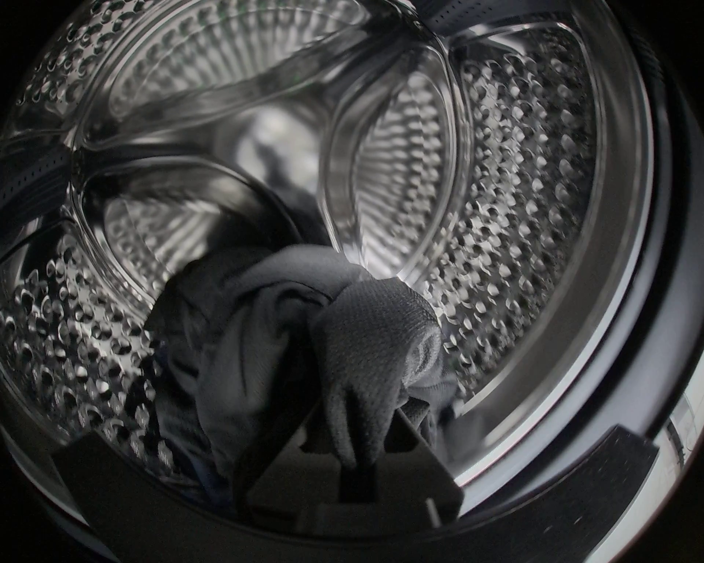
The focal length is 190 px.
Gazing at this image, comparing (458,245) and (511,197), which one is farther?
(458,245)

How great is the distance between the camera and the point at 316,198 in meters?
0.172

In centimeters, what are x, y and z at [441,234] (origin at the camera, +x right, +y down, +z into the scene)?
(15.4, -7.9, 29.7)

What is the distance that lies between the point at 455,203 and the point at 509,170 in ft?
0.332

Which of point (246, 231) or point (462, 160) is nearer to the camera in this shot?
point (246, 231)

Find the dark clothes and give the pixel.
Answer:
(293, 331)

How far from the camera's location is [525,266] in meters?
0.176

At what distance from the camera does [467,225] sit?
25.9 cm

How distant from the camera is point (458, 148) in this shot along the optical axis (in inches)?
9.03

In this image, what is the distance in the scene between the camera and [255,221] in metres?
0.168

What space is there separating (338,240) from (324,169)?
0.244 ft

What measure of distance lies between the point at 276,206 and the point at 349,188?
0.076m

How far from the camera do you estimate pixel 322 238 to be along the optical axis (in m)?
0.191

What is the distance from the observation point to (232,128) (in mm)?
115

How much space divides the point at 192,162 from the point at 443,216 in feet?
1.114

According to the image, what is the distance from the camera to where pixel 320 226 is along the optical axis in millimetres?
185

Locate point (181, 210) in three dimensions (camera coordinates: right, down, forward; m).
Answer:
(-0.166, -0.070, 0.140)
